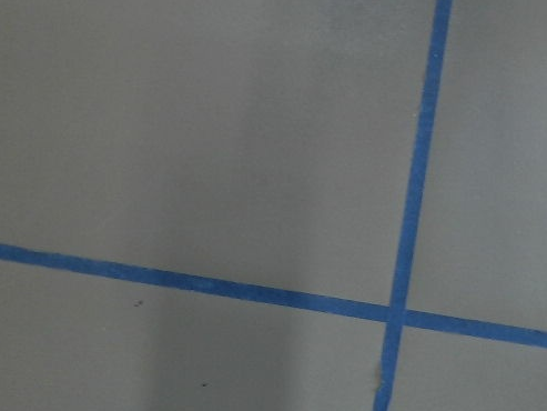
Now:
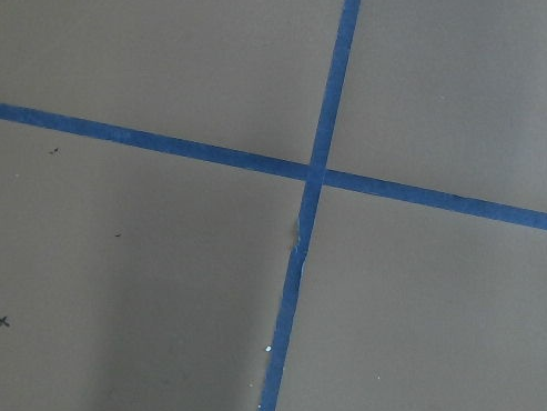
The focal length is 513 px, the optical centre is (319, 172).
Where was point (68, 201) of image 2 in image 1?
[155, 353]
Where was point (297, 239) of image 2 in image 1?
[381, 382]
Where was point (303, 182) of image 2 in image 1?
[383, 324]
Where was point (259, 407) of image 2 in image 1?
out of view
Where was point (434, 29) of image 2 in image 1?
[505, 164]
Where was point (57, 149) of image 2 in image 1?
[141, 301]
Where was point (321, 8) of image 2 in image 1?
[392, 148]
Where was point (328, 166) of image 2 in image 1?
[408, 306]
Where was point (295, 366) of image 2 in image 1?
out of view
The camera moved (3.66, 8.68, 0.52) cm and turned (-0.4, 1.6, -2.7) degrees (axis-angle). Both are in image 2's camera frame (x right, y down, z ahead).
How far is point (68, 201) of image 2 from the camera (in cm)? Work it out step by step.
In image 1: (155, 353)
Lens distortion: small
With the camera's turn undone = (155, 353) rotated by (0.4, -1.6, 2.7) degrees = (131, 342)
Parallax in y = 342 - 201 = 141 px
Pixels from centre = 342 - 172 = 170 px
Depth = (focal length * move down - pixels from centre * move ahead) / parallax = (513 * 8.68 - 170 * 0.52) / 141 = (4452.84 - 88.4) / 141 = 4364.44 / 141 = 31.0 cm
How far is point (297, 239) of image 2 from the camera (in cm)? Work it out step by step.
In image 1: (381, 382)
Lens distortion: small
With the camera's turn undone = (381, 382) rotated by (0.4, -1.6, 2.7) degrees = (357, 380)
Parallax in y = 380 - 239 = 141 px
Pixels from centre = 380 - 172 = 208 px
Depth = (focal length * move down - pixels from centre * move ahead) / parallax = (513 * 8.68 - 208 * 0.52) / 141 = (4452.84 - 108.16) / 141 = 4344.68 / 141 = 30.8 cm
